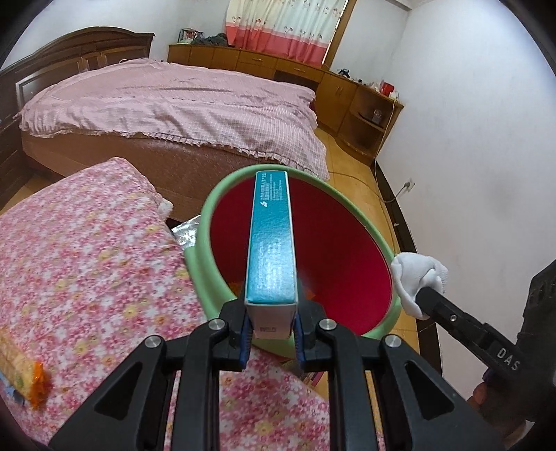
Would a gripper entering from the right border of the photo reach the white cloth ball sooner than one entering from the left border? -> yes
To shove the pink cover at (x=174, y=104) toward the middle of the image, which side of it do you press on, right or left? -> left
